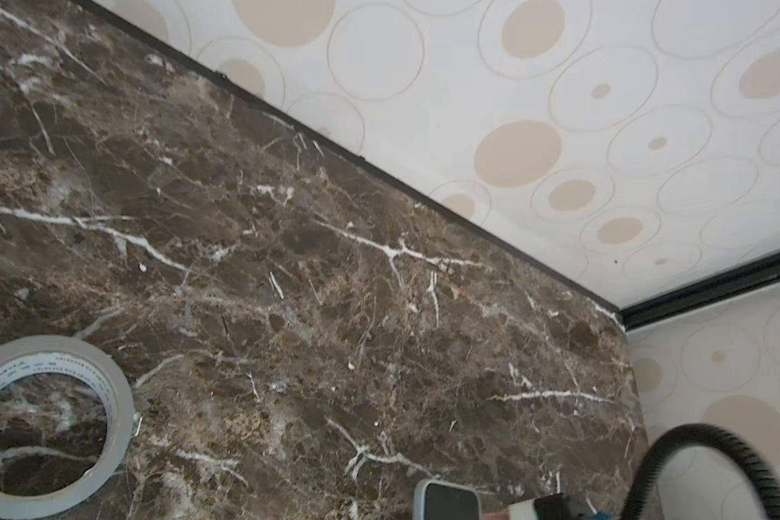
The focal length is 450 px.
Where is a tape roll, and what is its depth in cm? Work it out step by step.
Position in the image: (30, 355)
Opposite edges: (6, 344), (61, 511)
Size in the image = √((61 − 6)² + (511 − 344)²) = 176 px
Real size ≈ 9.5 cm
Distance = focal length × real size / size in the image = 450 × 9.5 / 176 = 24.3 cm
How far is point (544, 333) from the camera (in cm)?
63.6
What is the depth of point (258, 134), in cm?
48.4
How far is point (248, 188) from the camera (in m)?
0.451
